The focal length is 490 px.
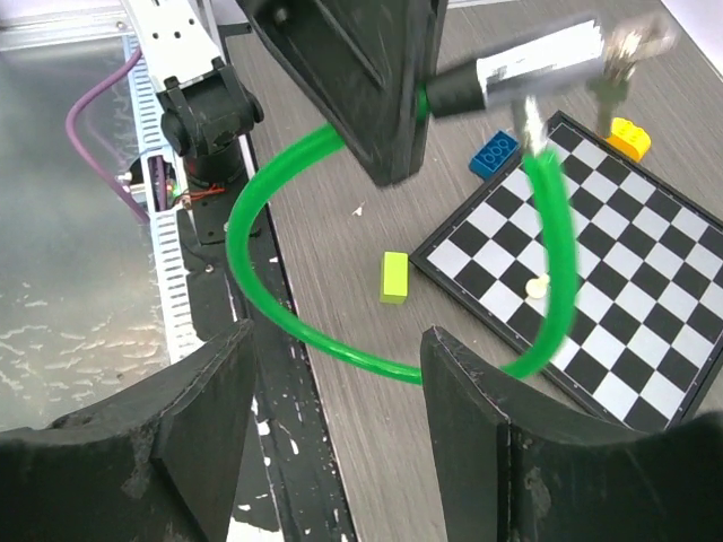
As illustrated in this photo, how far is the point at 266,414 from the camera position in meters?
0.465

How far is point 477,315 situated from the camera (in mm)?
512

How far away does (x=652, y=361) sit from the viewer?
0.510 m

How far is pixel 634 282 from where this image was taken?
0.549 meters

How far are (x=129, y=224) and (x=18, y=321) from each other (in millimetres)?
146

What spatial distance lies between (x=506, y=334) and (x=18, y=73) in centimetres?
67.7

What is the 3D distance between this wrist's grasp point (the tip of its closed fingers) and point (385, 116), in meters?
0.079

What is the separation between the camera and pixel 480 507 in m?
0.080

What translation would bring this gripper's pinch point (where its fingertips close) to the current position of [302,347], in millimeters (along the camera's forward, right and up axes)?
(355, -54, -62)

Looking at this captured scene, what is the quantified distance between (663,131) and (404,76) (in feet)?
2.185

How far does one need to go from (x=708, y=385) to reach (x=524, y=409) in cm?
54.7

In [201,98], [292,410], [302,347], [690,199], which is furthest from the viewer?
[690,199]

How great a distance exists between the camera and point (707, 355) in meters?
0.520

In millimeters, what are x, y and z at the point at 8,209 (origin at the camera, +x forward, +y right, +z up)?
(524, -391, 68)

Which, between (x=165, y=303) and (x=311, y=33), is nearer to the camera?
(x=311, y=33)

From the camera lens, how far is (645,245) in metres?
0.572

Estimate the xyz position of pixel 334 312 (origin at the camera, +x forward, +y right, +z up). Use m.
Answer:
(0.519, -0.029, -0.044)

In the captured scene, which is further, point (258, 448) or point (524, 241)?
point (524, 241)

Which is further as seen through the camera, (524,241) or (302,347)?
(524,241)

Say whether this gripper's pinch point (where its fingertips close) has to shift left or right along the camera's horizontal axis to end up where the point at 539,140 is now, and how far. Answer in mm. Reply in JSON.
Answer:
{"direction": "right", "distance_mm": 71}

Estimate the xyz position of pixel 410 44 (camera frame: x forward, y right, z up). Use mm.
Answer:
(164, 16, 76)

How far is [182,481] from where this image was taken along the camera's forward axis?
0.258 feet

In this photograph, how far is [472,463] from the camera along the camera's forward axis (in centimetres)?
8.5

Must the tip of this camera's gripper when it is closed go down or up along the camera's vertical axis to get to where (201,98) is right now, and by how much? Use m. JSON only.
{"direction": "up", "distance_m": 0.174}

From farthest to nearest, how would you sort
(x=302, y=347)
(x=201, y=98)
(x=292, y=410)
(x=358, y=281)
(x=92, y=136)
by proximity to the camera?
1. (x=92, y=136)
2. (x=358, y=281)
3. (x=302, y=347)
4. (x=292, y=410)
5. (x=201, y=98)

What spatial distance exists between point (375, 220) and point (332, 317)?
131mm

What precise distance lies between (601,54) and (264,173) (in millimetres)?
137
